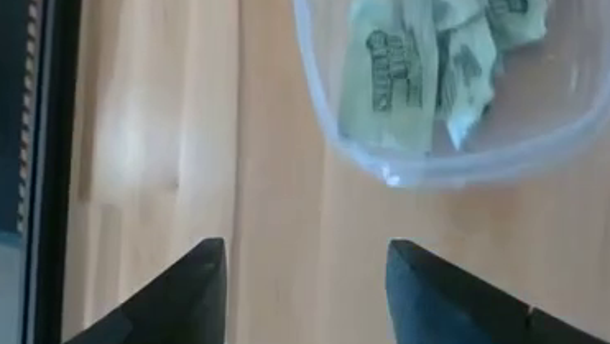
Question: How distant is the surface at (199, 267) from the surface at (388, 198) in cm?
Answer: 13.9 cm

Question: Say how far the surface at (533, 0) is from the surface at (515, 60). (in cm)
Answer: 2.1 cm

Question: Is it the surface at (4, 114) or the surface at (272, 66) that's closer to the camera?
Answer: the surface at (272, 66)

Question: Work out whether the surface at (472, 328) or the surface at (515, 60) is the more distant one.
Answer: the surface at (515, 60)

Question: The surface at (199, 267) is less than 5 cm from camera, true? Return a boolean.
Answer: false

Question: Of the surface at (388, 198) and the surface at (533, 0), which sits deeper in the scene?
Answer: the surface at (388, 198)

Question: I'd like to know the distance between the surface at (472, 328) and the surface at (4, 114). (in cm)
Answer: 213.3 cm

